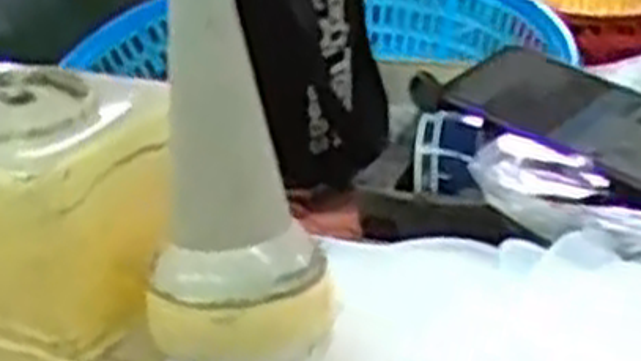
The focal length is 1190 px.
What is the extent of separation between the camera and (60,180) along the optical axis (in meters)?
0.442

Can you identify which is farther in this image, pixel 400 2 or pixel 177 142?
pixel 400 2

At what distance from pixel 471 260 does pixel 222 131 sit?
168 millimetres

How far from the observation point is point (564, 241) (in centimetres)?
54.8

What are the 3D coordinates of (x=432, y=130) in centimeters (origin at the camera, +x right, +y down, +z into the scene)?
(5.8, -2.6, 62.4)

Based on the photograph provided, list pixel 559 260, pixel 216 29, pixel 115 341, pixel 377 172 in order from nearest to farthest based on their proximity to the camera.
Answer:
pixel 216 29
pixel 115 341
pixel 559 260
pixel 377 172

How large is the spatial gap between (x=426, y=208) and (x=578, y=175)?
0.255ft

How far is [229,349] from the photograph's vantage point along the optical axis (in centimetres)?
43.7

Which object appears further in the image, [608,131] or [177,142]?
[608,131]

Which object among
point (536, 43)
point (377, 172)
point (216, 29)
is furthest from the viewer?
point (536, 43)

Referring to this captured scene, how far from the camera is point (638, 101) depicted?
0.651 metres

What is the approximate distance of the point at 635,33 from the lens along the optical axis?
88.40 inches

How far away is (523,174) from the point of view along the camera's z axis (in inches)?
22.58

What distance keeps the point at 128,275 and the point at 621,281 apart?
22.4cm

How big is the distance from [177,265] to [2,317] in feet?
0.245

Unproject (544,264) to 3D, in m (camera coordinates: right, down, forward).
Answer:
(0.103, 0.039, 0.552)

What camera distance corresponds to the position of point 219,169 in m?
0.451

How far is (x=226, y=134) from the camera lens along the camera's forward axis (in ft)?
1.473

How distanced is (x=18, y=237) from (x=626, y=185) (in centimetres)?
30.6

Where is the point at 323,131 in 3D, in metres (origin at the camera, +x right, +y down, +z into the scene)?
(0.002, -0.028, 0.696)

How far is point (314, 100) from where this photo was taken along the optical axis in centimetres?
67.9

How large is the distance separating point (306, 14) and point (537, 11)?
1.981 ft
